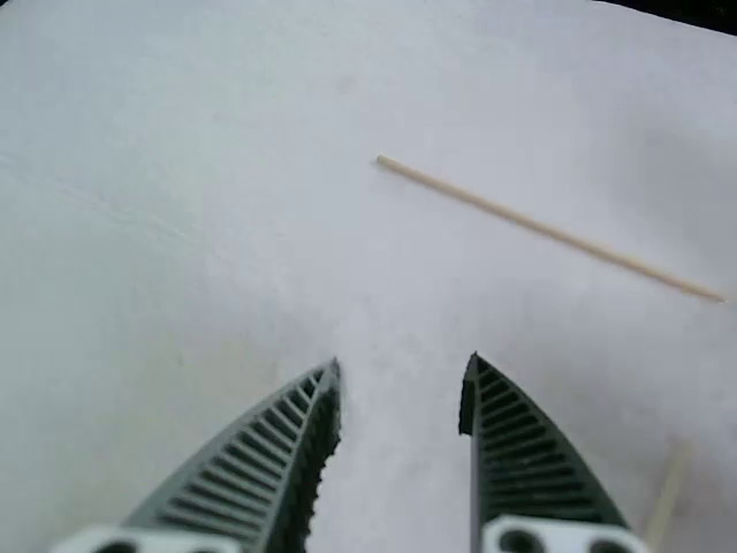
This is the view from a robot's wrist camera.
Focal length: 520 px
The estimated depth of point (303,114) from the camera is 31.7 cm.
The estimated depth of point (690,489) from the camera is 20.2 cm.
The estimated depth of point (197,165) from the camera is 30.1 cm.
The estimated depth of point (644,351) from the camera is 23.1 cm.
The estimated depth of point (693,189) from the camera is 27.4 cm.
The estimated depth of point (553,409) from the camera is 22.1 cm.
